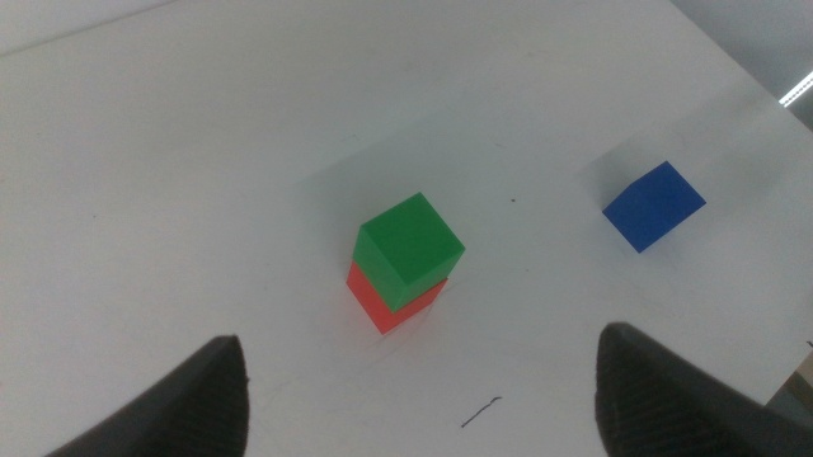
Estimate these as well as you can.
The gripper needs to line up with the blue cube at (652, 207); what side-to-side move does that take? 0.204 metres right
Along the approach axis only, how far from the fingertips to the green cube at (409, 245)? 0.227 metres
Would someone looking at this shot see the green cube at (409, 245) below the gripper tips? no
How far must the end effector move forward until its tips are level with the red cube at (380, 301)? 0.260 metres
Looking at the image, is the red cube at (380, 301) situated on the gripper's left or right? left
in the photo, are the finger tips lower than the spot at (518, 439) no
